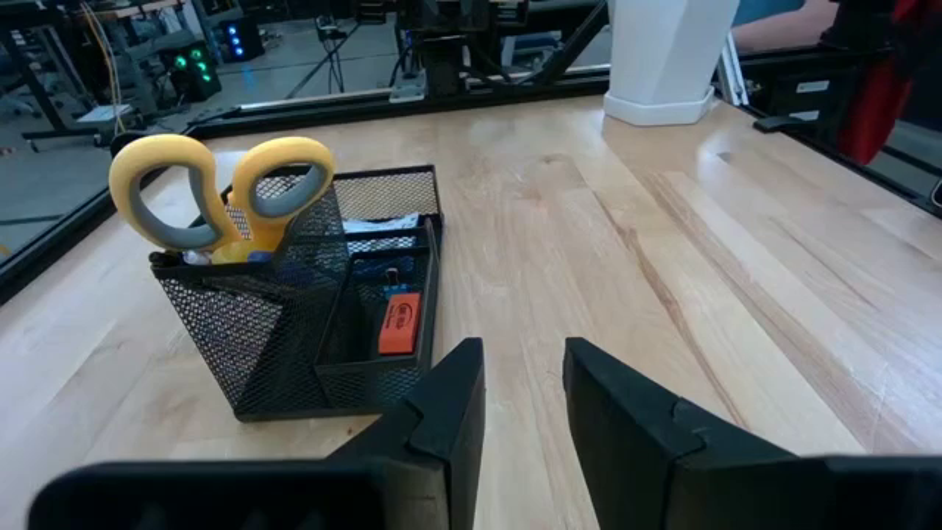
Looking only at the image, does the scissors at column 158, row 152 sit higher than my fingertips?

yes

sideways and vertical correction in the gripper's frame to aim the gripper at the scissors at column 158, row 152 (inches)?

4.8 inches to the left, 1.5 inches up

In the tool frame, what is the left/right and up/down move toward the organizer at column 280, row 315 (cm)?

10.1 centimeters to the left, 4.0 centimeters down

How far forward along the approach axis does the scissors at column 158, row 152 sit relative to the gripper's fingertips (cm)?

approx. 7.2 centimeters

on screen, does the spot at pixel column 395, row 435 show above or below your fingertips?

below

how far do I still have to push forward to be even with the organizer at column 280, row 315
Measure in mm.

approx. 104 millimeters

